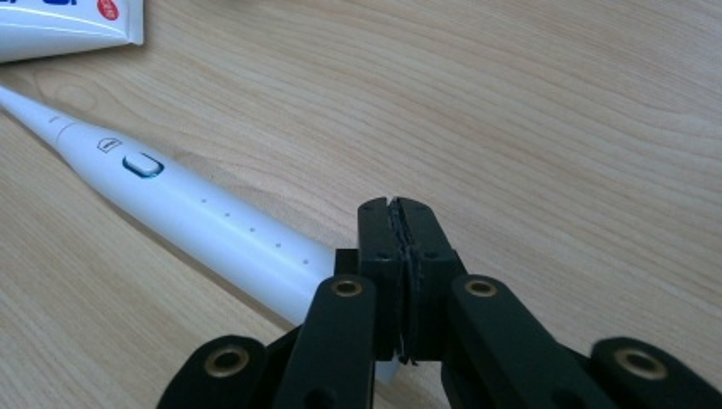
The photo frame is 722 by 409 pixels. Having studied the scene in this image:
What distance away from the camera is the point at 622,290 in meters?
0.123

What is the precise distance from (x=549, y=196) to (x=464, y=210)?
33mm

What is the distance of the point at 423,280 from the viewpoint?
0.246ft

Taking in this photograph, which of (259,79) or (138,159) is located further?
(259,79)

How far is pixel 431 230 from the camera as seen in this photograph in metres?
0.086

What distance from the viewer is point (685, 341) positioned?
0.115m

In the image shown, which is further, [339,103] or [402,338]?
[339,103]

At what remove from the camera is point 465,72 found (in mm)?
168

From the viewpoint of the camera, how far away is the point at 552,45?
17.2cm

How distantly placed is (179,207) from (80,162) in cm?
5.2

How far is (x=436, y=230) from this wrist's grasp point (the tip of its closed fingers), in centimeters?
2.7

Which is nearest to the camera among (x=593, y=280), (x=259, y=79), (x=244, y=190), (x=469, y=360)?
(x=469, y=360)

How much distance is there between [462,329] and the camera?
0.064 meters

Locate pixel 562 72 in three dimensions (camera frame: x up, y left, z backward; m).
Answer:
(0.059, -0.091, -0.165)

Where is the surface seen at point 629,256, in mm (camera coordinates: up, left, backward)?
(-18, -94, -128)

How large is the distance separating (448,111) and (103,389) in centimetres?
16.1

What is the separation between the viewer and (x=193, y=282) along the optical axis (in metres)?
0.131

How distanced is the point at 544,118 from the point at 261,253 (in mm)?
126

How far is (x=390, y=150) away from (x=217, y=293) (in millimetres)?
85

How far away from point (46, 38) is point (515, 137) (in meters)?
0.215

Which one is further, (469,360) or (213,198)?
(213,198)

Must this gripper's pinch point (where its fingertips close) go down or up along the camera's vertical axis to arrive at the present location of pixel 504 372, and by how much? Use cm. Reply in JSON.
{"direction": "down", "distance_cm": 1.6}

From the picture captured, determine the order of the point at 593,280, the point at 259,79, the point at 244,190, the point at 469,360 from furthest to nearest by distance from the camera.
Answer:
the point at 259,79 → the point at 244,190 → the point at 593,280 → the point at 469,360

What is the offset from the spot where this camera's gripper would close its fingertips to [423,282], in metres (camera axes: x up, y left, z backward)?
(-0.009, -0.004, 0.037)

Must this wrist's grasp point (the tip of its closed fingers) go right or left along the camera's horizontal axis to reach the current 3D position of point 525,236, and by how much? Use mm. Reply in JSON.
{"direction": "right", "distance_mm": 51}

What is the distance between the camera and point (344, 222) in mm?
138

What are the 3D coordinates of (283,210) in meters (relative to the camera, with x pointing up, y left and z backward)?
(-0.002, 0.029, -0.142)
